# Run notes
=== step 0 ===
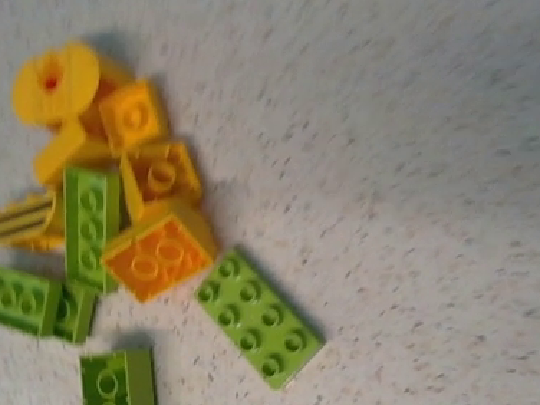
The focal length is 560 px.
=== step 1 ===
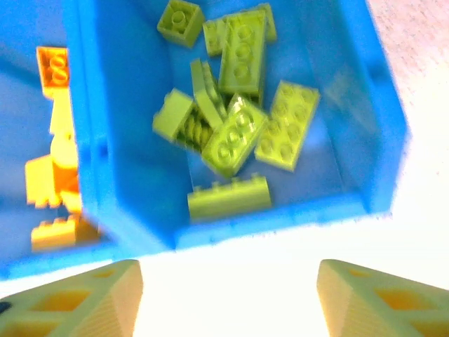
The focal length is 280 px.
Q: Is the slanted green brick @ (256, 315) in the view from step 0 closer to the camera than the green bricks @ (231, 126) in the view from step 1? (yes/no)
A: No.
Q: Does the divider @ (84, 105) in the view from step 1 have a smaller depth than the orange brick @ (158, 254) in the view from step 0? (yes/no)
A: Yes.
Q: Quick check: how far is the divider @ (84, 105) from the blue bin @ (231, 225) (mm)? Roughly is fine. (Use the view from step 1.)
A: 116 mm.
